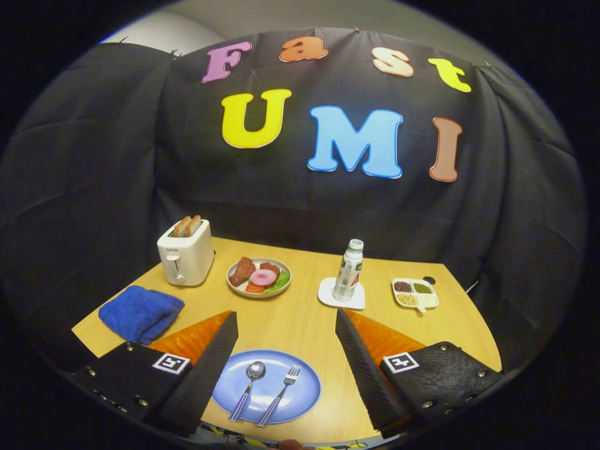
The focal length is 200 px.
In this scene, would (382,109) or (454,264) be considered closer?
(382,109)

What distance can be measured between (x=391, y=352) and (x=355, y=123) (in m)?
0.76

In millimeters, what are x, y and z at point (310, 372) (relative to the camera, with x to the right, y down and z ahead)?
(24, 312, 285)

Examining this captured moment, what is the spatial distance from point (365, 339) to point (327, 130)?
2.429ft

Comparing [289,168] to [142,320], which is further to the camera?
[289,168]

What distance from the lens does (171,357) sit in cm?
5.7

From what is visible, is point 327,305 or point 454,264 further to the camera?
point 454,264

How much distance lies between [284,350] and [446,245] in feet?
2.55

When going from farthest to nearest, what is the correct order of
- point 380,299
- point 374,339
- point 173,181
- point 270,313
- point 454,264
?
point 173,181, point 454,264, point 380,299, point 270,313, point 374,339

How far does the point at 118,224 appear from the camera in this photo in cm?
72.1

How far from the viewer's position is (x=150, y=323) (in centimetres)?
30.1

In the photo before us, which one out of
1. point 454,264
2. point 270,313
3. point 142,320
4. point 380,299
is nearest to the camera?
point 142,320

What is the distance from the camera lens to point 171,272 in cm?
50.3

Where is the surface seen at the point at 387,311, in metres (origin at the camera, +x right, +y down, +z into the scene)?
(0.249, 0.275, 0.492)

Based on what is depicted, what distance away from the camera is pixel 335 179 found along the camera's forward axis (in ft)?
2.39

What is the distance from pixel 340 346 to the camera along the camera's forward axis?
1.226 ft

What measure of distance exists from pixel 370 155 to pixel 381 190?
0.15 metres

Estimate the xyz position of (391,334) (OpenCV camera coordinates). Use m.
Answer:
(0.054, 0.072, 0.094)

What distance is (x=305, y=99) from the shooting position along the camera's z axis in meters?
0.63

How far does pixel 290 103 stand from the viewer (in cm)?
65.0

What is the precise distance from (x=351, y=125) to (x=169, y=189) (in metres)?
0.93

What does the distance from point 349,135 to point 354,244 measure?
1.473ft

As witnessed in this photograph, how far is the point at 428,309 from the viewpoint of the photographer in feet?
1.56
